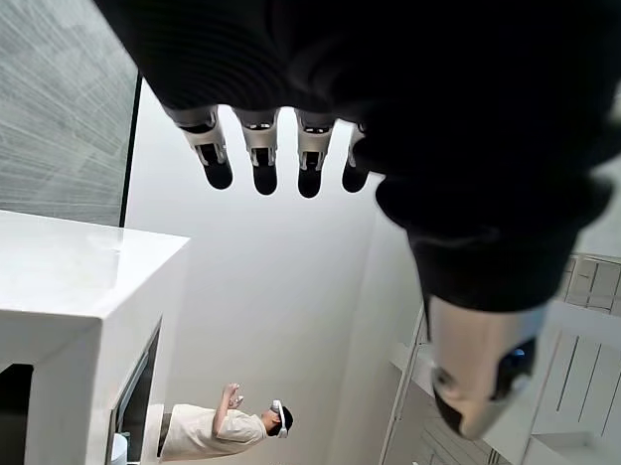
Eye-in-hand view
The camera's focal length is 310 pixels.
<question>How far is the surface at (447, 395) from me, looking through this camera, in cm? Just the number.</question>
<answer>8.3</answer>
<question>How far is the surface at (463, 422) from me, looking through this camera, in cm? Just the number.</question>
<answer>9.4</answer>
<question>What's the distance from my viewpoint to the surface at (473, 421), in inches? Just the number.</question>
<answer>3.6</answer>
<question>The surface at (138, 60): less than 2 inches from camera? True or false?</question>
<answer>False</answer>
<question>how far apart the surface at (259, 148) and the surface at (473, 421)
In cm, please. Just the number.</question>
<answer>14.9</answer>
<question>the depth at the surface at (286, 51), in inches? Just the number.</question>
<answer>2.0</answer>
